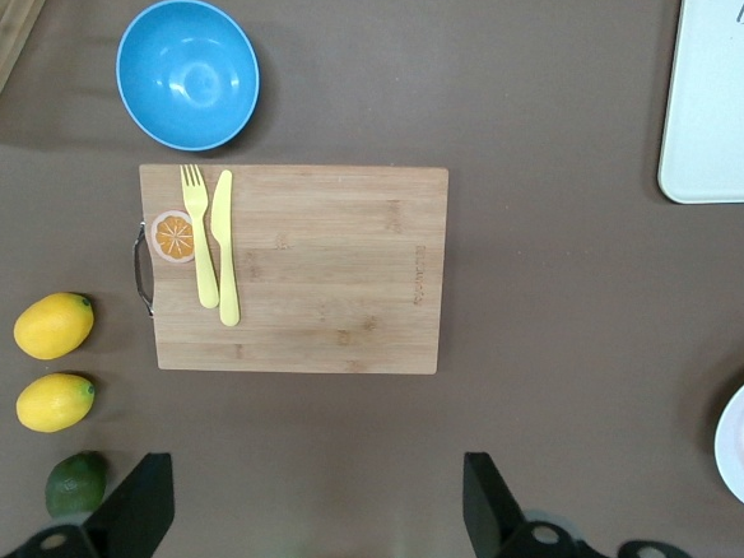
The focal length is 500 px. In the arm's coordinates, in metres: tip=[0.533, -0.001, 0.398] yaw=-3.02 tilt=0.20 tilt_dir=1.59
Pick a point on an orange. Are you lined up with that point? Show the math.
Orange: at (172, 232)
Where the gripper would land: (347, 231)
Offset right in the picture ≈ -0.189 m
Offset up in the picture ≈ 0.004 m
Picture right, in the arm's axes = (cos(yaw), sin(yaw)) = (cos(-3.02), sin(-3.02)) = (-0.993, -0.121)
Picture up, in the arm's axes = (-sin(yaw), cos(yaw)) = (0.121, -0.993)
Move = offset right * picture right + offset up * picture up = -0.189 * (-0.993, -0.121) + 0.004 * (0.121, -0.993) = (0.188, 0.019) m
Goal = tip + move = (0.533, -0.001) + (0.188, 0.019) = (0.721, 0.018) m
Length of the move = sqrt(0.188^2 + 0.019^2) = 0.189 m
Lined up (within 0.02 m)? 0.189 >= 0.02, so no
